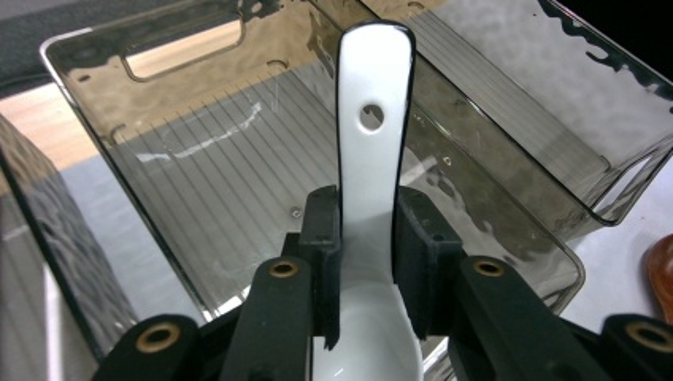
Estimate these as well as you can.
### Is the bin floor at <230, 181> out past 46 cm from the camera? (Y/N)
N.

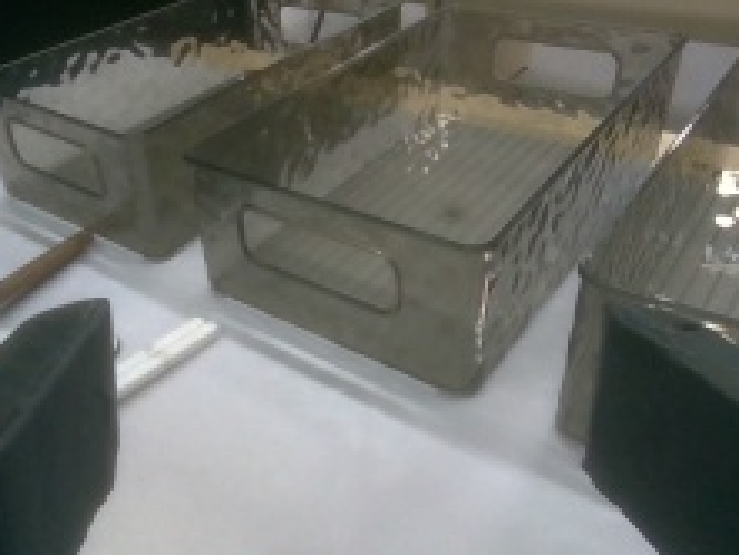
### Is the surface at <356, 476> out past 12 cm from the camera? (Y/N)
Y.

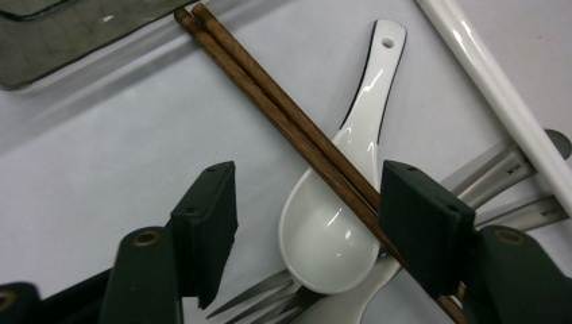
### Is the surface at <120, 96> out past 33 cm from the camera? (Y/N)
N.

